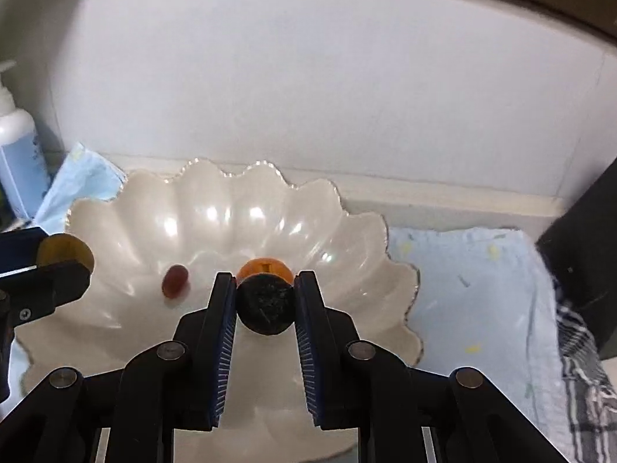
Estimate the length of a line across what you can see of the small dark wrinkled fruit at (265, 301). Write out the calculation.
Actual size ~ 2.1 cm
Endpoints: (265, 273), (265, 335)
Apparent size = 335 - 273 = 62 px
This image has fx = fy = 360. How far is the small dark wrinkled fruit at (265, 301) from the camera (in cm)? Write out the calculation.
Depth = focal length * actual size / apparent size = 360 * 2.1 / 62 = 12.2 cm
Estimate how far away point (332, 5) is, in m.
0.265
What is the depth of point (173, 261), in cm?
31.6
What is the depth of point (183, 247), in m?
0.326
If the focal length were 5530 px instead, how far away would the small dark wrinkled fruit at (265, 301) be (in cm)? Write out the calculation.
Depth = focal length * actual size / apparent size = 5530 * 2.1 / 62 = 187.3 cm
